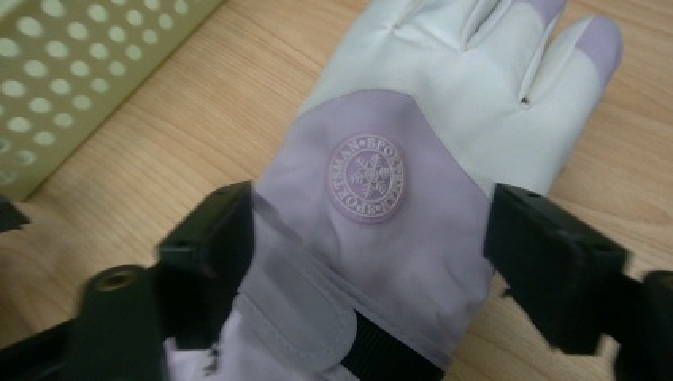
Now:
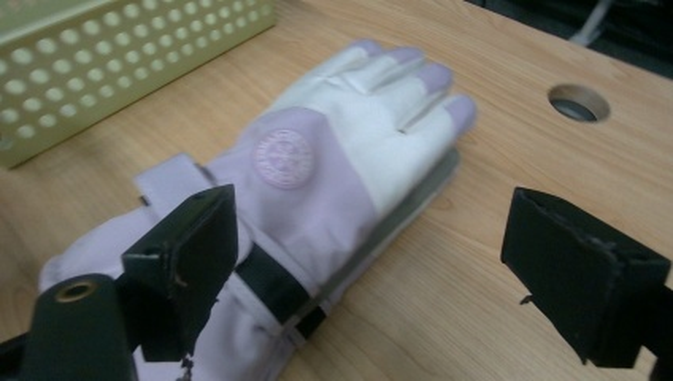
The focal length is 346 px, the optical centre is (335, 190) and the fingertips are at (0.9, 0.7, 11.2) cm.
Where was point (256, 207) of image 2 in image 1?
[347, 257]
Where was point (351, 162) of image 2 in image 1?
[458, 162]
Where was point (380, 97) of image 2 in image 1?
[482, 50]
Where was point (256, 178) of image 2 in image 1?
[338, 216]
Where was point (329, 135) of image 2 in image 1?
[419, 126]
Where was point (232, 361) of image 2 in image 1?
out of view
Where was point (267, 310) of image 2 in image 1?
out of view
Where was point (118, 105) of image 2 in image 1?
[118, 98]
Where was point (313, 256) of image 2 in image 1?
[439, 317]
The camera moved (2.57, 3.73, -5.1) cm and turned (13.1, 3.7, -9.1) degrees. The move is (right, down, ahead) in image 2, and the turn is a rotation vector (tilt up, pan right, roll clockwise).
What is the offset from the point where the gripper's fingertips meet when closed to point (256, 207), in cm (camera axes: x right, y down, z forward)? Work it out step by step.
Same point in image 1: (347, 257)
Lens distortion: small
With the camera's turn undone = (347, 257) rotated by (-13.1, -3.7, 9.1) degrees = (307, 344)
Shift in y = 344 - 207 = 137 px
Pixels from centre = 344 - 190 = 154 px
Depth = (focal length * move down - pixels from centre * move ahead) / shift = (346 * 3.73 - 154 * (-5.1)) / 137 = (1290.58 - (-785.4)) / 137 = 2075.98 / 137 = 15.2 cm
Right of the camera = (x - centre x) * depth / focal length = (256 - 335) * 15.2 / 346 = -3.5 cm
Down from the camera = (y - centre y) * depth / focal length = (207 - 190) * 15.2 / 346 = 0.7 cm
Offset = (right, down, depth) - fingertips = (-3.5, 0.7, 15.2) - (0.9, 0.7, 11.2) = (-4.4, 0.0, 4.0) cm
Would closing now pinch that exact spot? no
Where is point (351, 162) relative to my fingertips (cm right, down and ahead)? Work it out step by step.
Same point in image 1: (458, 162)
Lens distortion: small
With the camera's turn undone = (458, 162) rotated by (-13.1, -3.7, 9.1) degrees = (431, 259)
Shift in y = 259 - 162 = 97 px
Pixels from centre = 259 - 190 = 69 px
Depth = (focal length * move down - pixels from centre * move ahead) / shift = (346 * 3.73 - 69 * (-5.1)) / 97 = (1290.58 - (-351.9)) / 97 = 1642.48 / 97 = 16.9 cm
Right of the camera = (x - centre x) * depth / focal length = (351 - 335) * 16.9 / 346 = 0.8 cm
Down from the camera = (y - centre y) * depth / focal length = (162 - 190) * 16.9 / 346 = -1.4 cm
Offset = (right, down, depth) - fingertips = (0.8, -1.4, 16.9) - (0.9, 0.7, 11.2) = (-0.1, -2.1, 5.7) cm
Would closing now pinch that exact spot? no
